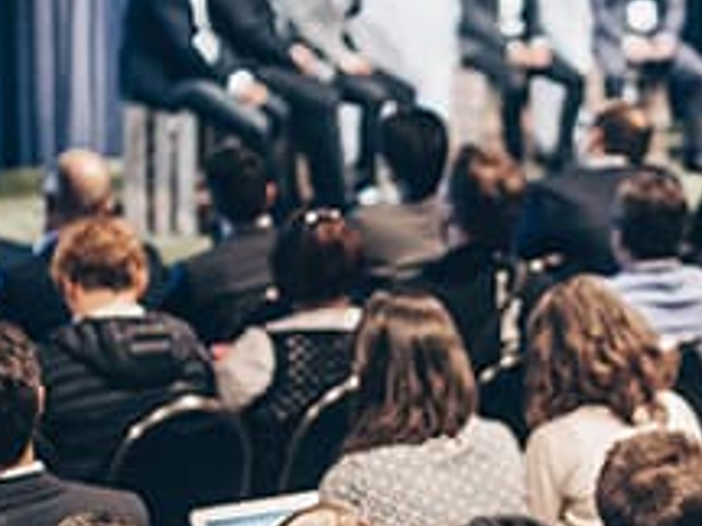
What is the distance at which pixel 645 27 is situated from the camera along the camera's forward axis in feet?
35.0

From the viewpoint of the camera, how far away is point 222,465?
4.76 m

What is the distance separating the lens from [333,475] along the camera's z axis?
412 centimetres

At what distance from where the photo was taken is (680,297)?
5.70m

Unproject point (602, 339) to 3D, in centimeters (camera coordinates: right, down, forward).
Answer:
(45, 14, 428)

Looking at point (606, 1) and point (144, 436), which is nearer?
point (144, 436)

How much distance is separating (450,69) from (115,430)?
624cm

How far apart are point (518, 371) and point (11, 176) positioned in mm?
5920

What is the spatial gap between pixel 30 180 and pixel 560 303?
6603 millimetres

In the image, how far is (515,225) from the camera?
654cm

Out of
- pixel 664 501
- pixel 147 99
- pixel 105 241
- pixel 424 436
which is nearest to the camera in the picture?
pixel 664 501

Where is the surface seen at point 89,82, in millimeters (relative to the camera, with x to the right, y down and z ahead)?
(-1164, -811, 10954)

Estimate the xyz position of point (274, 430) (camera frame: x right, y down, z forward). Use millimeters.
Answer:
(-161, 358, 5168)

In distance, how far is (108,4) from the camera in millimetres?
10956

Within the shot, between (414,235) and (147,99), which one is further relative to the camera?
(147,99)

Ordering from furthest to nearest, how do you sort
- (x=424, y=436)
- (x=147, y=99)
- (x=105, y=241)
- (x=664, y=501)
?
(x=147, y=99) → (x=105, y=241) → (x=424, y=436) → (x=664, y=501)

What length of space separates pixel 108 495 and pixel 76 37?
23.7ft

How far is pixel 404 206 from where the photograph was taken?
658cm

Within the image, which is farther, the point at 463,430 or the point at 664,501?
the point at 463,430

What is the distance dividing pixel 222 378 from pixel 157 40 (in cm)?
428

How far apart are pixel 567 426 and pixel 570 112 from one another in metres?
6.41

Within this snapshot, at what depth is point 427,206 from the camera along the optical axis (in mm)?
6625

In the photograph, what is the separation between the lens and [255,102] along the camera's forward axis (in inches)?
366
